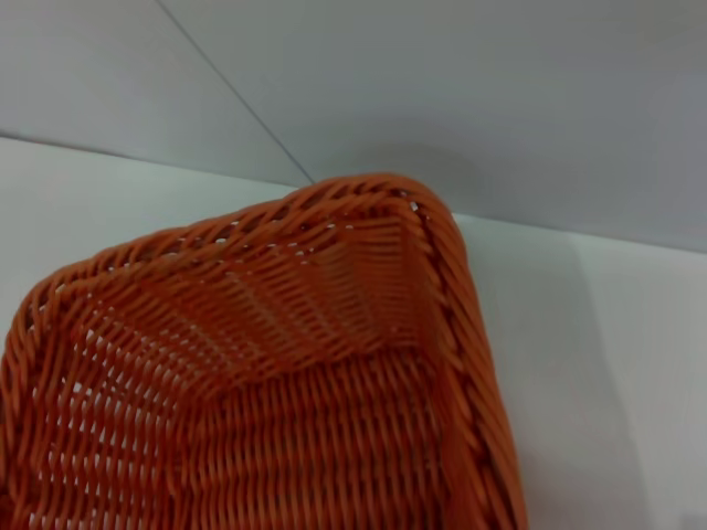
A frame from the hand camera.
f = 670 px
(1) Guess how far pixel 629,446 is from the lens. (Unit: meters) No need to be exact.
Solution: 0.28
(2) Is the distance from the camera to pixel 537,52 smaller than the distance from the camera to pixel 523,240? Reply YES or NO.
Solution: YES
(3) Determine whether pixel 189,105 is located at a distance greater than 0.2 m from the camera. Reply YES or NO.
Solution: YES
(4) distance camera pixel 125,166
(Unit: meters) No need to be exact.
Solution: 0.47
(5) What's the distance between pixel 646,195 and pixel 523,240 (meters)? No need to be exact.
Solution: 0.07
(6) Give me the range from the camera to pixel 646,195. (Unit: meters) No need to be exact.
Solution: 0.27
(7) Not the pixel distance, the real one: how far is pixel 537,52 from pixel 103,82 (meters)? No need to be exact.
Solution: 0.25
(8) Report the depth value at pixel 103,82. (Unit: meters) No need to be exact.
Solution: 0.36
